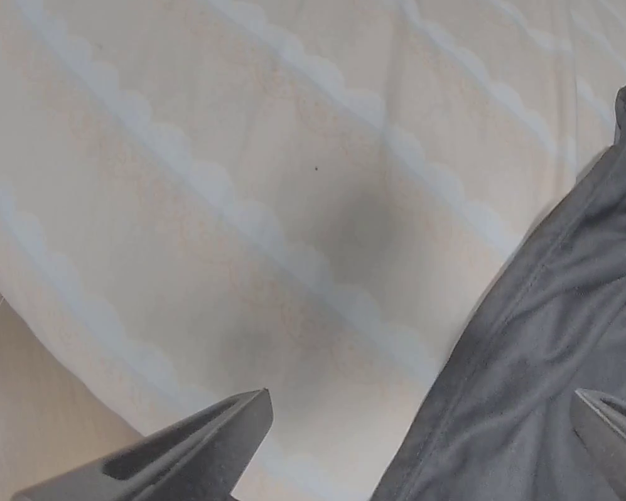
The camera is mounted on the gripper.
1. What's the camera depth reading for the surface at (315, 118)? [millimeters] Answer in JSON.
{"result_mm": 153}
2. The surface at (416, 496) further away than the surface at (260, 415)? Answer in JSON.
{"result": true}
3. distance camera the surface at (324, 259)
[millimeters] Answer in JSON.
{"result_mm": 146}
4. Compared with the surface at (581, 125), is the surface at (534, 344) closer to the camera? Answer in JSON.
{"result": true}
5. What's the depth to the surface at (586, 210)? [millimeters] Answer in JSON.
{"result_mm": 141}
